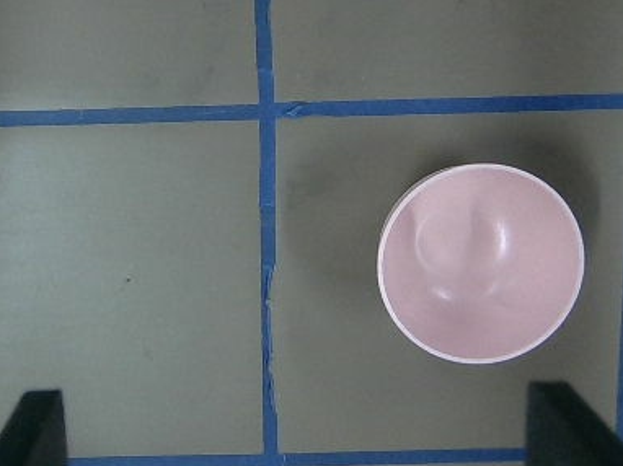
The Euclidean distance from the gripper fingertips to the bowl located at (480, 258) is 359 millimeters.
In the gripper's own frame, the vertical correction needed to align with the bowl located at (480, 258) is 58 millimeters down.
